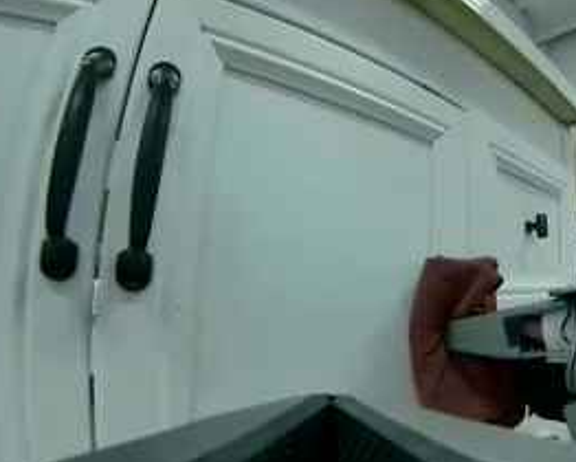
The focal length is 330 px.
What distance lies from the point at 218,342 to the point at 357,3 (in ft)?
0.937

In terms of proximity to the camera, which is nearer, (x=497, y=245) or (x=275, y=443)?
(x=275, y=443)

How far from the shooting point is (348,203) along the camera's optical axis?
231 mm

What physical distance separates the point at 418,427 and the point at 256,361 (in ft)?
0.411

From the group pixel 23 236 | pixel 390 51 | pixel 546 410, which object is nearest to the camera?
pixel 23 236

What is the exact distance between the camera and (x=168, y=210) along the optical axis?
0.174 meters

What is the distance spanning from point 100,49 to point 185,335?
0.541 feet

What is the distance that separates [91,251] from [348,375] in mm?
178

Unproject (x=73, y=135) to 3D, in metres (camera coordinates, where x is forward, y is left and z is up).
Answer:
(0.137, 0.099, 0.043)

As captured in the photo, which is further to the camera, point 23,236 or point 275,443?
point 23,236

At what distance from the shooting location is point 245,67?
20.4cm

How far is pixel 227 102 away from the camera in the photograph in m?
0.198

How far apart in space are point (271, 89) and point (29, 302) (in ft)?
0.616

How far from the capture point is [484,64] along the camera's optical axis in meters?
0.335

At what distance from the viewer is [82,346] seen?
15.0 centimetres

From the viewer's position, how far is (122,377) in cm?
15.6

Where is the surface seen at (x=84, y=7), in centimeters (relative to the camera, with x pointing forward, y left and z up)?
(16.0, 12.2, 13.0)

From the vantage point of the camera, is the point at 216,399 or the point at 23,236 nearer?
the point at 23,236

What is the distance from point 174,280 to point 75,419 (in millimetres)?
90

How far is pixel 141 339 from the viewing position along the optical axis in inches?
6.40

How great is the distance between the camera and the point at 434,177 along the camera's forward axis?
27.2cm

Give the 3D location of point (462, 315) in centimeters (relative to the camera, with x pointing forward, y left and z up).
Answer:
(22.2, -12.9, -6.4)

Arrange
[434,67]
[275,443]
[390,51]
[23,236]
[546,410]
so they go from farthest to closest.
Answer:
1. [434,67]
2. [390,51]
3. [546,410]
4. [23,236]
5. [275,443]
